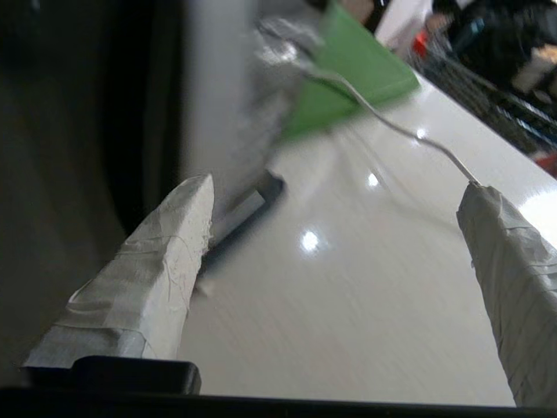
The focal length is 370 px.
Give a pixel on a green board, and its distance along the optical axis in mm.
(354, 78), 544mm
